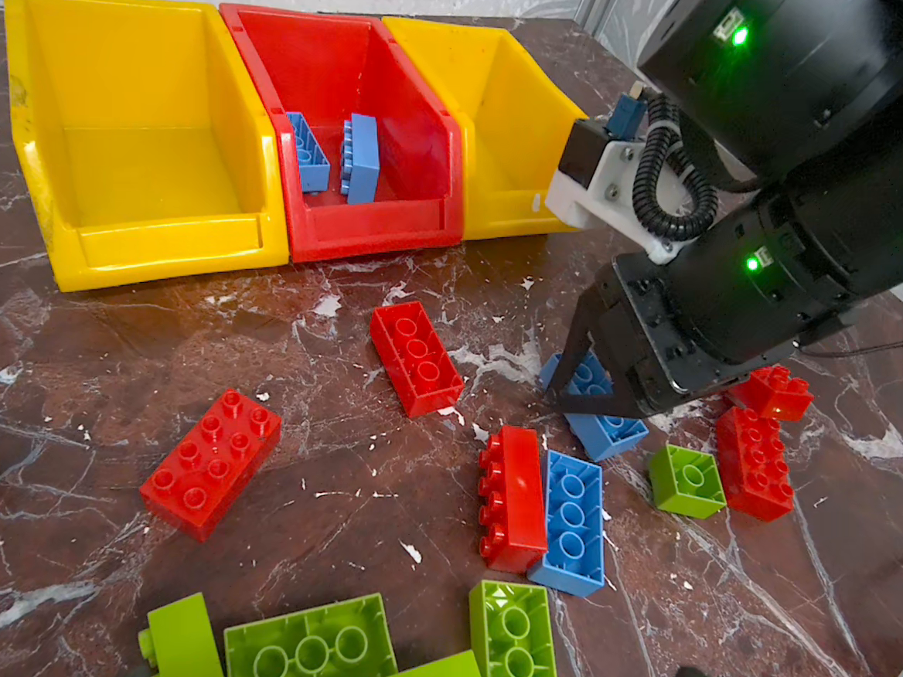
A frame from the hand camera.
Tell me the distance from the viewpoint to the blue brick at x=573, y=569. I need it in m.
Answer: 0.265 m.
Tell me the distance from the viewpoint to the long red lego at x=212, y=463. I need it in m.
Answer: 0.237 m.
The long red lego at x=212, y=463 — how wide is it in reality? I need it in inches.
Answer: 1.3 in.
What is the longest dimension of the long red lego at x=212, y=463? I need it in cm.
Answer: 6.6 cm.
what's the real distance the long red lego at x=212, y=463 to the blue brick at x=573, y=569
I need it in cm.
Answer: 18.3 cm.
